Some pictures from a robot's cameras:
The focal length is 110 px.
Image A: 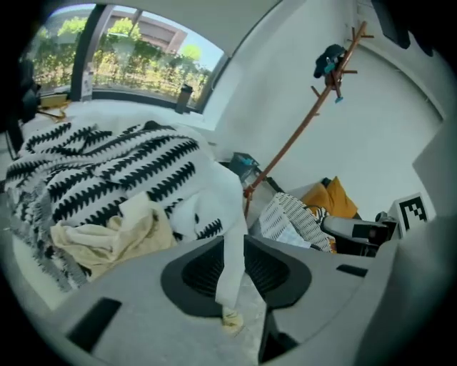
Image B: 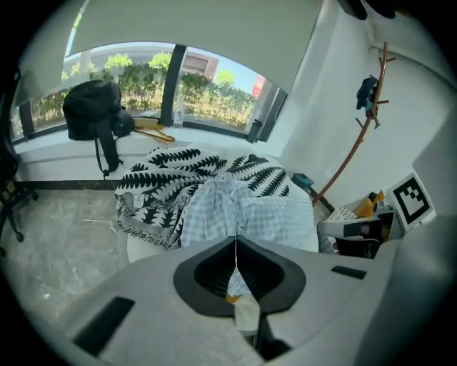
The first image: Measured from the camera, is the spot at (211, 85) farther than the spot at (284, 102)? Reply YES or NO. NO.
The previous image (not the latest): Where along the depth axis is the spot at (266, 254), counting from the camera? Roughly 6.7 centimetres.
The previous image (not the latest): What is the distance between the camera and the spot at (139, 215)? Roughly 15.8 centimetres.
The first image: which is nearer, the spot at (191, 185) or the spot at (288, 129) The spot at (191, 185).
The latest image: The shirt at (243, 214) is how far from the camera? Roughly 31.7 centimetres.
